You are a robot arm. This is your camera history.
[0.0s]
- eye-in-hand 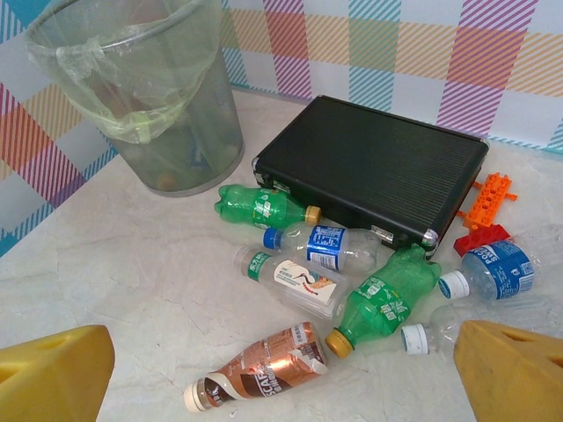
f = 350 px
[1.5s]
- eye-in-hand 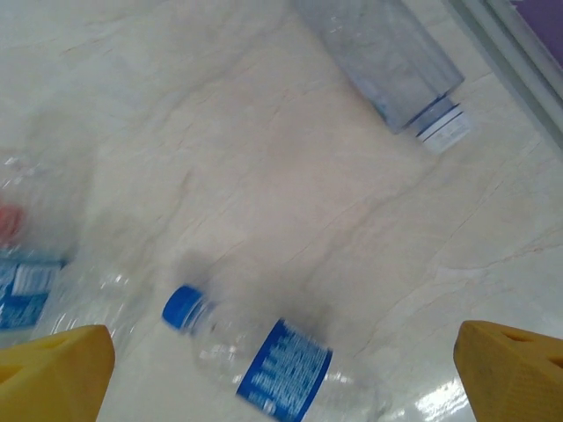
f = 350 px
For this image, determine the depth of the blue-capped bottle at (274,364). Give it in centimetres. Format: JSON {"value_cm": 20.5}
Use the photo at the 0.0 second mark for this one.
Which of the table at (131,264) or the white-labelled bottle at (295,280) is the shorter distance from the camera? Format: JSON {"value": "white-labelled bottle"}
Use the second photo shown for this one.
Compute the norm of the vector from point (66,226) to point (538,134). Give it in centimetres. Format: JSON {"value_cm": 37.5}
